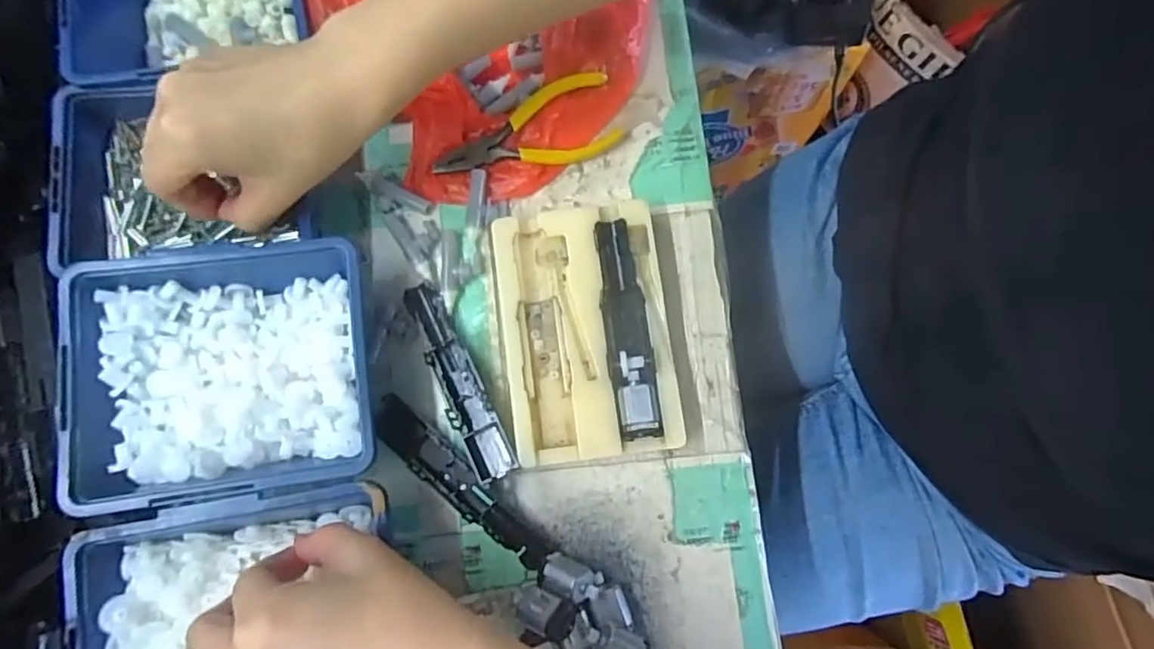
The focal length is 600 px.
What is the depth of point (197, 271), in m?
0.29
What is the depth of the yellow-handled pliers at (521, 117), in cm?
36.0
